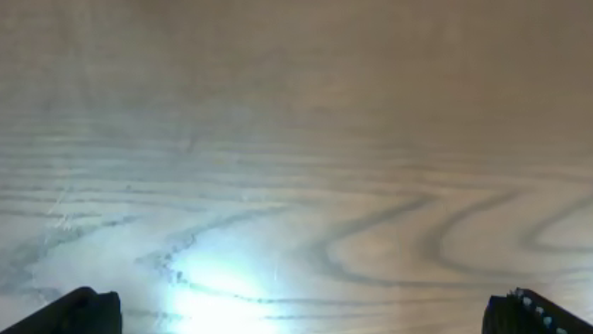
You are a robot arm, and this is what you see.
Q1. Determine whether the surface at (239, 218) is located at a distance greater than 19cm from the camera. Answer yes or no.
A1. Yes.

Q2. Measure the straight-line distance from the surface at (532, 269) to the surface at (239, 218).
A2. 26.9cm.

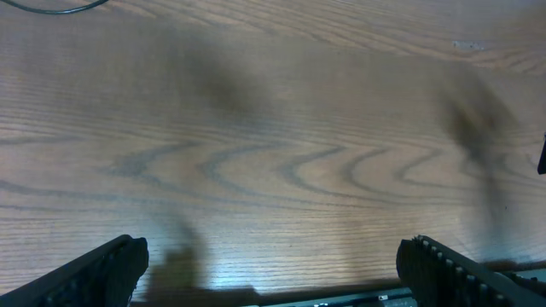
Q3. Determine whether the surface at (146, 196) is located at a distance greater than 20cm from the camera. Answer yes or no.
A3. Yes.

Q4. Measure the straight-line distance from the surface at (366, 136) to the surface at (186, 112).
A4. 27.9cm.

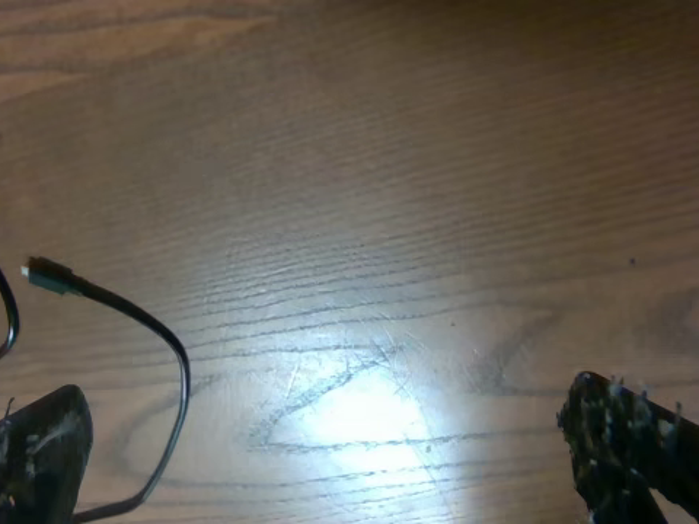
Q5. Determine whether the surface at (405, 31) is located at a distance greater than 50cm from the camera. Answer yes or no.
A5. No.

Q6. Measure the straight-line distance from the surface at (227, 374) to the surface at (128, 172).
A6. 12.7cm.

